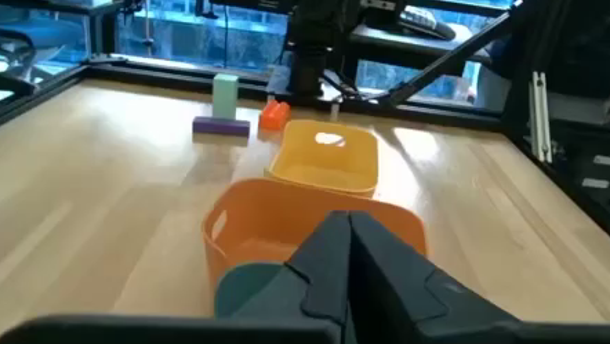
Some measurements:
1. how about pixel (389, 323), is it farther than 1 in from the camera
True or false?
True
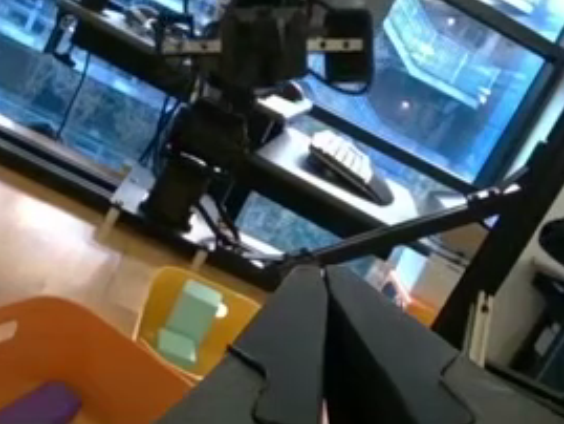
2. how about pixel (523, 353), is it farther than 250 in from the camera
True or false?
False
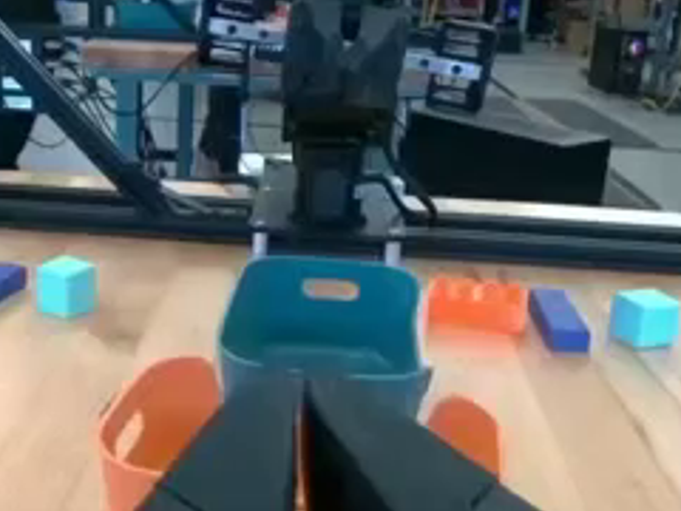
3. how about pixel (557, 325), is it farther than 30 in from the camera
True or false?
False
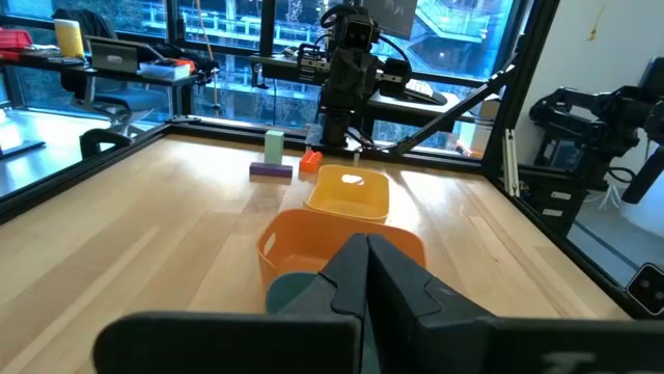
4. how about pixel (483, 59), is it farther than 300 in from the camera
True or false?
False
